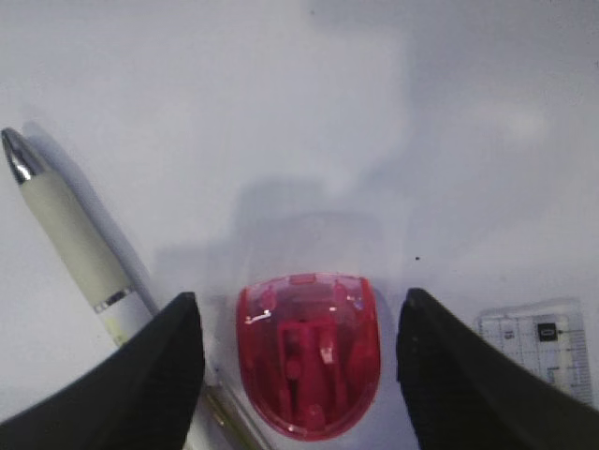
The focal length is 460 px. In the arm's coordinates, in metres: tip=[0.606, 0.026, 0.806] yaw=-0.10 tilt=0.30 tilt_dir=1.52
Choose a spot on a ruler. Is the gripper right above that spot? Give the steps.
Ruler: pixel (534, 345)
Going straight down, the gripper lands at: (296, 304)
Gap right in the image ≈ 0.069 m
Gap up in the image ≈ -0.016 m
Image right, in the arm's axes = (cos(yaw), sin(yaw)) = (cos(-0.10), sin(-0.10)) = (0.995, -0.100)
Image up, in the arm's axes = (-sin(yaw), cos(yaw)) = (0.100, 0.995)
Move = gap right × image right + gap up × image up = 0.069 × (0.995, -0.100) + (-0.016) × (0.100, 0.995) = (0.067, -0.023) m
Target = tip + move = (0.606, 0.026) + (0.067, -0.023) = (0.673, 0.003) m
Length of the move = √(0.067² + (-0.023)²) = 0.071 m
Lined up (within 0.02 m)? 0.071 ≥ 0.02, so no
